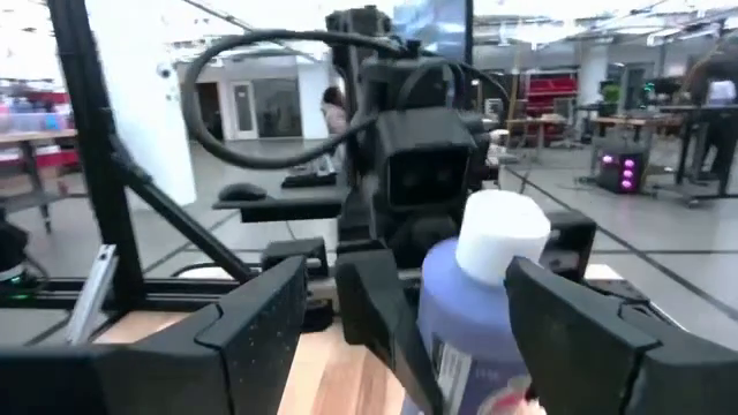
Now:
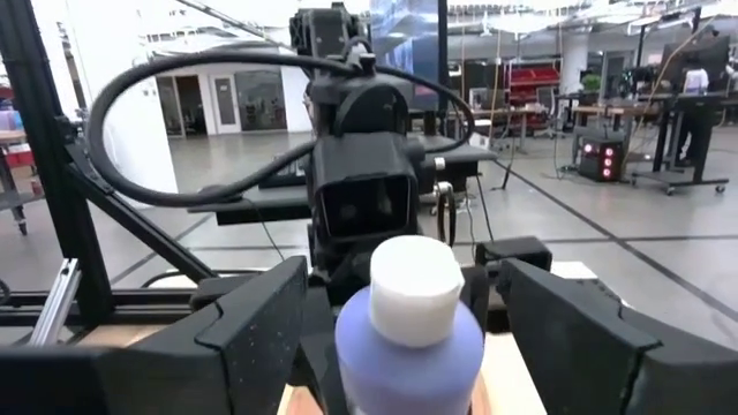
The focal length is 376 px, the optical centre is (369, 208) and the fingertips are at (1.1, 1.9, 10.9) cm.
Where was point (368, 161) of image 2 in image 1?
[433, 131]
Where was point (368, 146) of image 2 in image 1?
[431, 119]
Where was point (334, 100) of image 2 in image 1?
[386, 79]
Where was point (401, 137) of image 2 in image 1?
[459, 112]
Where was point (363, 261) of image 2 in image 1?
[424, 227]
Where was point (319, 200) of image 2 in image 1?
[385, 168]
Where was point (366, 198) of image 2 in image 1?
[427, 168]
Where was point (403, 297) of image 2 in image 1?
[494, 239]
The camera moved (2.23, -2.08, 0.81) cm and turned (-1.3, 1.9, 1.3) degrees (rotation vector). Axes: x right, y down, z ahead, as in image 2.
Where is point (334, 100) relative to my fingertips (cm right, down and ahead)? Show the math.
Match in image 1: (386, 79)
Lens distortion: small
Without the rotation = (386, 79) rotated by (1.3, -1.9, -1.3) degrees = (371, 69)
Disparity in x = 371 − 334 = 37 px
Pixels from centre = 371 − 369 = 2 px
Depth = (focal length × move right − pixels from centre × move ahead) ÷ disparity = (376 × 2.23 − 2 × 0.81) ÷ 37 = (838.48 − 1.62) ÷ 37 = 836.86 ÷ 37 = 22.6 cm
Right of the camera = (x − centre x) × depth ÷ focal length = (334 − 369) × 22.6 ÷ 376 = -2.1 cm
Down from the camera = (y − centre y) × depth ÷ focal length = (100 − 208) × 22.6 ÷ 376 = -6.5 cm
Offset = (right, down, depth) − fingertips = (-2.1, -6.5, 22.6) − (1.1, 1.9, 10.9) = (-3.2, -8.4, 11.7) cm
Would the fingertips close on that exact spot? no
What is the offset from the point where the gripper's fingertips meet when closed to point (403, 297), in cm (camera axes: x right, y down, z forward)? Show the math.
Match in image 1: (494, 239)
Lens distortion: small
Without the rotation = (494, 239) rotated by (1.3, -1.9, -1.3) degrees = (481, 227)
Disparity in x = 481 − 403 = 78 px
Pixels from centre = 481 − 369 = 112 px
Depth = (focal length × move right − pixels from centre × move ahead) ÷ disparity = (376 × 2.23 − 112 × 0.81) ÷ 78 = (838.48 − 90.72) ÷ 78 = 747.76 ÷ 78 = 9.6 cm
Right of the camera = (x − centre x) × depth ÷ focal length = (403 − 369) × 9.6 ÷ 376 = 0.9 cm
Down from the camera = (y − centre y) × depth ÷ focal length = (297 − 208) × 9.6 ÷ 376 = 2.3 cm
Offset = (right, down, depth) − fingertips = (0.9, 2.3, 9.6) − (1.1, 1.9, 10.9) = (-0.2, 0.4, -1.3) cm
Would the fingertips close on that exact spot? yes
